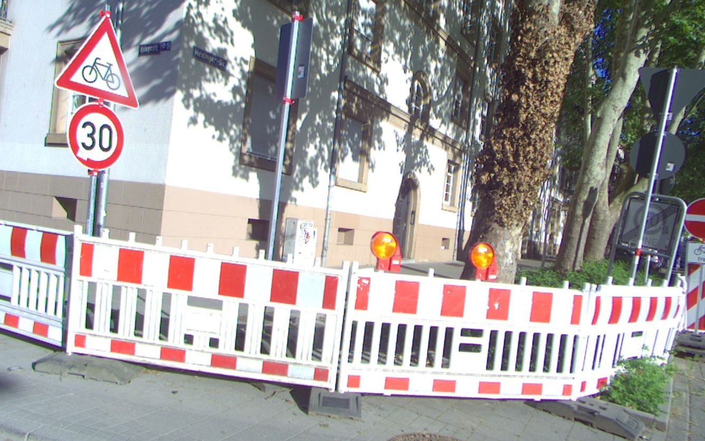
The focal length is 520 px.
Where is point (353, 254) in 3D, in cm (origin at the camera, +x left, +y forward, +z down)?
(-1, 1406, 89)

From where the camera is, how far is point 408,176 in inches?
656

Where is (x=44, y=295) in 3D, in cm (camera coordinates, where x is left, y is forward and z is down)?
(392, 654, 92)

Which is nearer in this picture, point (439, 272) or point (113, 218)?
point (113, 218)

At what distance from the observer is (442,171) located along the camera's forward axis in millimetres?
18954

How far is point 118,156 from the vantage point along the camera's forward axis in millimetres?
4979

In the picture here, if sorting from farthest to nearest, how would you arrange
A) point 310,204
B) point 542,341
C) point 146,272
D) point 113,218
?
1. point 310,204
2. point 113,218
3. point 542,341
4. point 146,272

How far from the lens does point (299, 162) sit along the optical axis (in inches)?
461

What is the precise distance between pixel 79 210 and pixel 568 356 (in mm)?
8912

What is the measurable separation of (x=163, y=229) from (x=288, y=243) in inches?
127

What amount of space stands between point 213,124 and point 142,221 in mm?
2070

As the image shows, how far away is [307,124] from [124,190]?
14.2ft

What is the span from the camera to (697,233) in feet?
25.5

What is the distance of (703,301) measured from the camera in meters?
7.79

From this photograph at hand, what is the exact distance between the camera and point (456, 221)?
2071 cm

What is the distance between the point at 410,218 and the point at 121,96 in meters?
13.3

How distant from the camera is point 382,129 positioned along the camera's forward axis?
48.7 feet

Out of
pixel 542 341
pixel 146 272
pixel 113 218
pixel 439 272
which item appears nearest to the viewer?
pixel 146 272

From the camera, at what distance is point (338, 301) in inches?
156

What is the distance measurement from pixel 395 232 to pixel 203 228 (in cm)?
784

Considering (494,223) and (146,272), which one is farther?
(494,223)

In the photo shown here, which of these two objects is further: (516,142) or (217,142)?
(217,142)

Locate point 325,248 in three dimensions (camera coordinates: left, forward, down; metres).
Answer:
(0.68, 12.73, 0.65)
